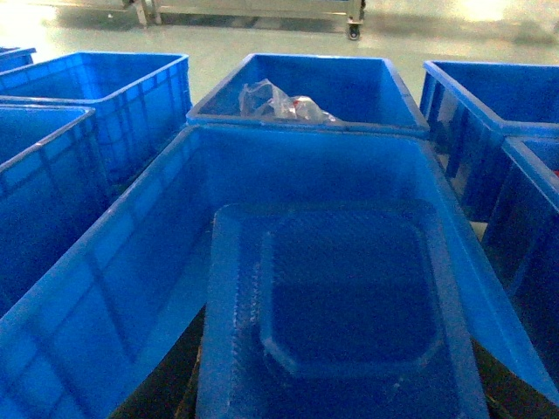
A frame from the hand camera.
Which is nearest the camera out of the spot at pixel x=176, y=93 and the spot at pixel x=81, y=115?
The spot at pixel x=81, y=115, it seems.

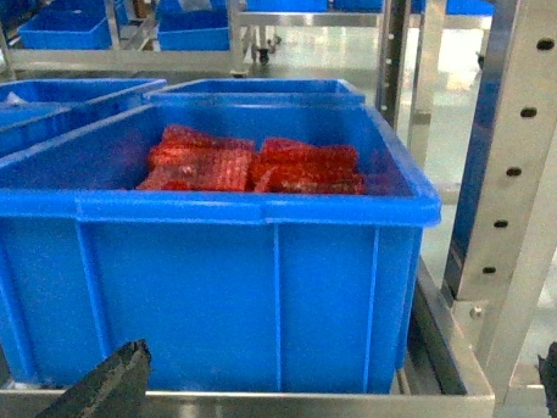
Which is nearest the camera out of the spot at pixel x=367, y=368 and the spot at pixel x=223, y=145?
The spot at pixel x=367, y=368, it seems.

